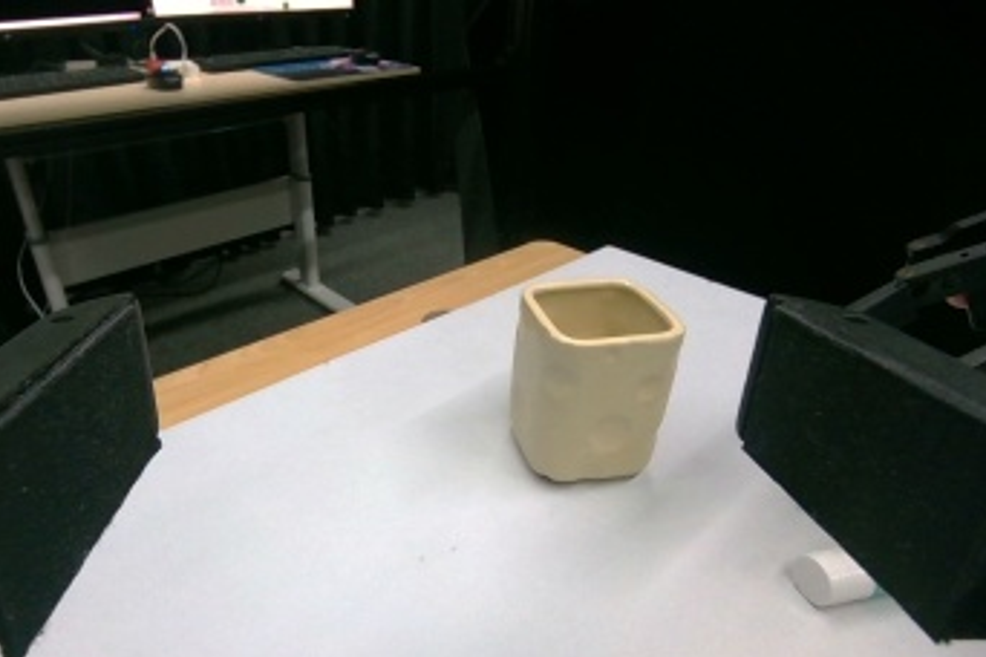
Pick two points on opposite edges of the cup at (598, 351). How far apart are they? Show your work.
Actual span ≈ 12.9 cm
Endpoints: (598, 280), (598, 479)
Span in the image = 479 - 280 = 199 px
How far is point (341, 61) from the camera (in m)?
1.601
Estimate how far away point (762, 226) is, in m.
1.067
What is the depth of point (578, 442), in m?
0.378
